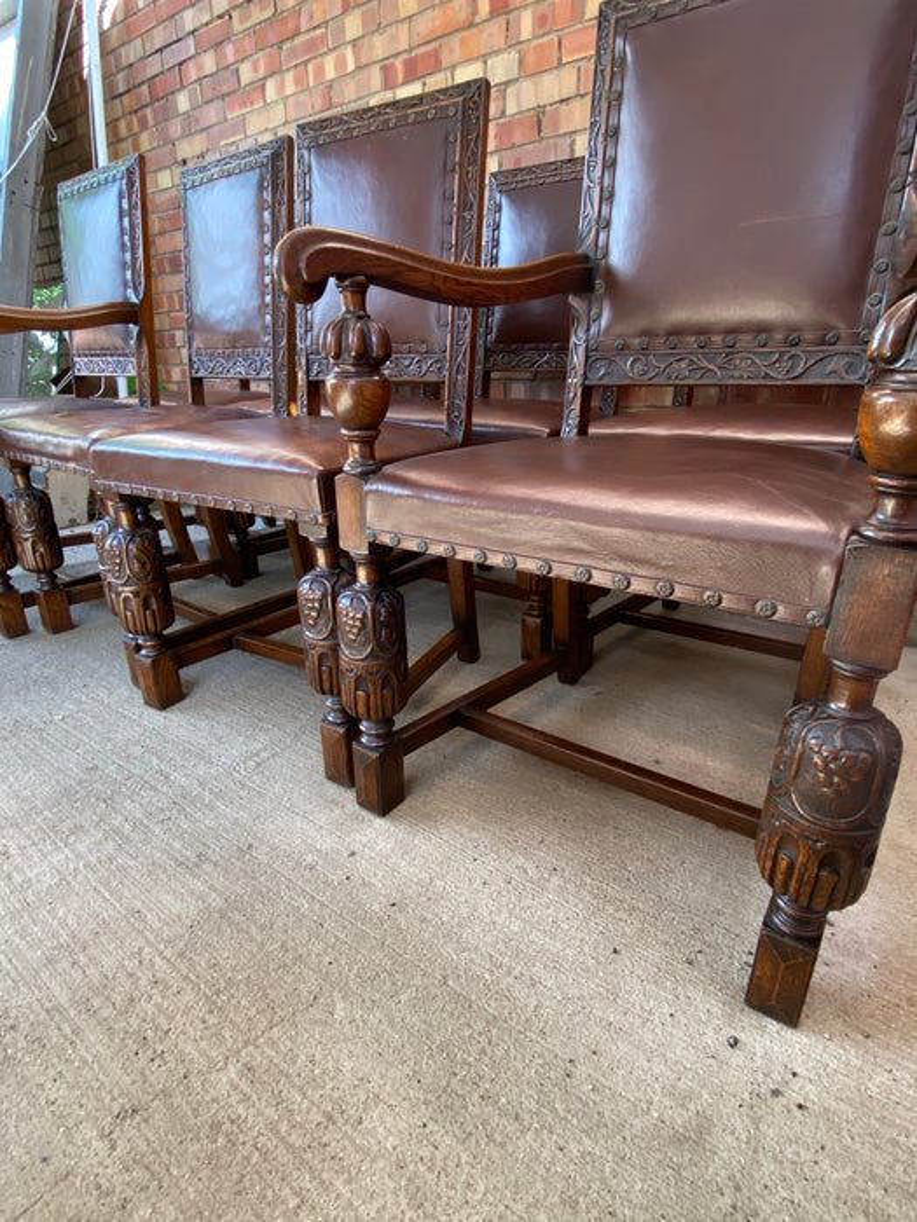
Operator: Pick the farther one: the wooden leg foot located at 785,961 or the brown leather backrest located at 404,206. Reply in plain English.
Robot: Depth comparison of the wooden leg foot located at 785,961 and the brown leather backrest located at 404,206: the farther is the brown leather backrest.
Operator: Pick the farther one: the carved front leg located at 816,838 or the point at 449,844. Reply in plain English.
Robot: Depth comparison of the carved front leg located at 816,838 and the point at 449,844: the farther is the point at 449,844.
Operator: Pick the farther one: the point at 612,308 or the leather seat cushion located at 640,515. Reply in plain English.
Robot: Depth comparison of the point at 612,308 and the leather seat cushion located at 640,515: the farther is the point at 612,308.
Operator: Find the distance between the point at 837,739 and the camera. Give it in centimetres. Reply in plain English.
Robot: Looking through the camera, the point at 837,739 is about 66.9 cm away.
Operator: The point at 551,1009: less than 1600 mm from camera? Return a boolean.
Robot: true
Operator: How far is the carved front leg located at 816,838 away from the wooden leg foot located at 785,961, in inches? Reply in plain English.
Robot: The distance from the carved front leg located at 816,838 to the wooden leg foot located at 785,961 is 5.5 in.
